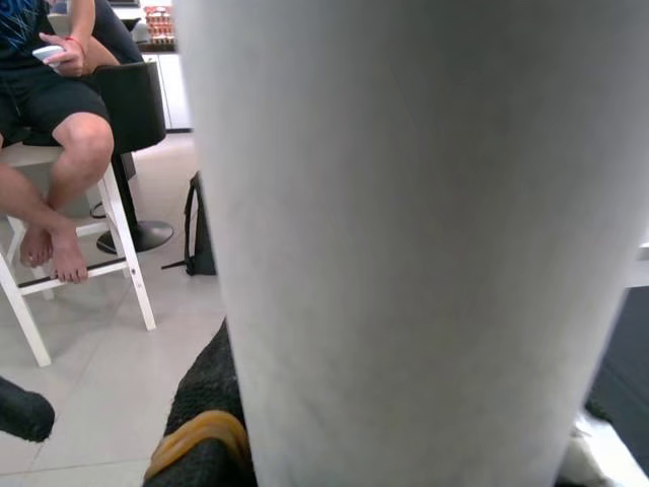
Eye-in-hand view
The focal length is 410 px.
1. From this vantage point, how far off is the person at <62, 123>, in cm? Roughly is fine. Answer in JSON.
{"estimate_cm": 104}
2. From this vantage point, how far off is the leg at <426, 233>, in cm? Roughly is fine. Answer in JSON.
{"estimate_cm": 4}
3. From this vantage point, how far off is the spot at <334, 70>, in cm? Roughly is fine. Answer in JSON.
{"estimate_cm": 4}
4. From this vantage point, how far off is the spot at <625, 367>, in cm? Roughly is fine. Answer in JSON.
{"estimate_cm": 28}
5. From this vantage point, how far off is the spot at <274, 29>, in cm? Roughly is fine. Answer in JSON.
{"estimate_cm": 4}
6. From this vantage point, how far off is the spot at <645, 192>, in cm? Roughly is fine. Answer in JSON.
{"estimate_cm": 4}
